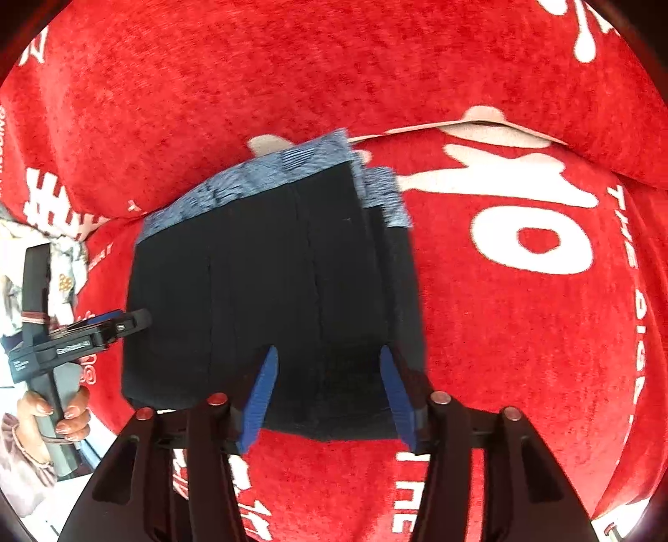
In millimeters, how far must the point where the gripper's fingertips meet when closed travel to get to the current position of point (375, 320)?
29

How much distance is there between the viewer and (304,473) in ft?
0.587

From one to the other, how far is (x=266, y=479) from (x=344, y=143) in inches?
11.57

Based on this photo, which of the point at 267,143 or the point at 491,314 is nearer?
the point at 491,314

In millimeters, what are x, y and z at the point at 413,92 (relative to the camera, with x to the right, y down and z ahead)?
(63, -146, 152)

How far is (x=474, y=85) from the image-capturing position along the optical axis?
131mm

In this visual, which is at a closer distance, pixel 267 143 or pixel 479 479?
pixel 479 479

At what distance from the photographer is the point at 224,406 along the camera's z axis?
0.070 m

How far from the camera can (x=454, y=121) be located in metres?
0.187

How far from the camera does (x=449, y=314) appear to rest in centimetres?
17.3

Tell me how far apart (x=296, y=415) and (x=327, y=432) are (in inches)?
0.80

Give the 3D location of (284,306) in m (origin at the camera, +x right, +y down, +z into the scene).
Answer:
(-0.028, 0.015, 0.156)

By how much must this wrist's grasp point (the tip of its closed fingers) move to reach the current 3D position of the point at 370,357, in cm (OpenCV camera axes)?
(2.0, 0.4, 0.4)

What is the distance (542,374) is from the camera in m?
0.138

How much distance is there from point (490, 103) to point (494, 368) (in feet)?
0.693

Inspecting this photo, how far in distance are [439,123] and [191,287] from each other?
0.854 ft

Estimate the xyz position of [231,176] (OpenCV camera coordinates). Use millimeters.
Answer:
(-81, -85, 187)

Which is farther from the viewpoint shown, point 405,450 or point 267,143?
point 267,143

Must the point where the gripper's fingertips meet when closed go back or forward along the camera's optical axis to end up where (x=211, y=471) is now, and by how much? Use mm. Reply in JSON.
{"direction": "back", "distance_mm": 84}

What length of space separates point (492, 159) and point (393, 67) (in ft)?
0.415

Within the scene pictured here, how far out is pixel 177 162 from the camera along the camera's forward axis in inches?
8.94

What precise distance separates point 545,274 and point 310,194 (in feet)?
0.626

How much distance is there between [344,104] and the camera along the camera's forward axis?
0.562 feet

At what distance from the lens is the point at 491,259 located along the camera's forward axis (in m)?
0.171

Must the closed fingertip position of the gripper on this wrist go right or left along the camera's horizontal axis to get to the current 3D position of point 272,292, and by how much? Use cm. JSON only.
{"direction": "left", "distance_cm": 3.8}
